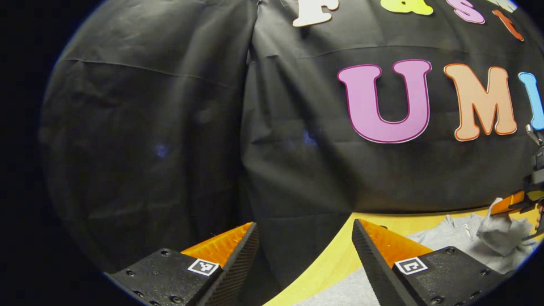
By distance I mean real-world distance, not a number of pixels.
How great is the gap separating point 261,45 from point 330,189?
30.86 inches

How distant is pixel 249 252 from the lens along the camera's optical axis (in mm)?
115

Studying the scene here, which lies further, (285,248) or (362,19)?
(285,248)

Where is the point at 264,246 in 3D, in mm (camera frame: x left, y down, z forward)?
(57, 515, 785)

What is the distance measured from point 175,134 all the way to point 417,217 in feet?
2.823

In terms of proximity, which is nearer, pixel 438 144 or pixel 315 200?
pixel 438 144

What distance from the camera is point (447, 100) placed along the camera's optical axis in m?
0.350

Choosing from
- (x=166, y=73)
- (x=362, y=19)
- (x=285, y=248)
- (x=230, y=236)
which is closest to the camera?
(x=230, y=236)

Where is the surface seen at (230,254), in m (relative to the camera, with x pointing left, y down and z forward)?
(0.029, 0.071, 0.095)

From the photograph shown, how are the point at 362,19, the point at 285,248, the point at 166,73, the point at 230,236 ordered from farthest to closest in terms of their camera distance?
the point at 285,248 > the point at 362,19 > the point at 166,73 > the point at 230,236

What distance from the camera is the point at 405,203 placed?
50.9cm

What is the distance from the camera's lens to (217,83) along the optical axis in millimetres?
560

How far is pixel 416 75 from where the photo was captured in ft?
1.302

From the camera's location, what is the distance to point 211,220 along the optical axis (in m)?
0.546

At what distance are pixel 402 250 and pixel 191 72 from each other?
1.979 ft

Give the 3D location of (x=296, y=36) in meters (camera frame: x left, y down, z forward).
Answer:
(-0.083, -0.594, 0.654)

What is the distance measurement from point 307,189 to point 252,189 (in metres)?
0.228

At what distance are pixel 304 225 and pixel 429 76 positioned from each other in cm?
80.2

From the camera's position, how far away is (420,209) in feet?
1.551

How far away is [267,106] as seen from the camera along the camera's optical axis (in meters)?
0.720

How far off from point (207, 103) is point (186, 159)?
0.206m

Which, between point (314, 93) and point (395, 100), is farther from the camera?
point (314, 93)

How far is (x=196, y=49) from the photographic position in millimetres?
457
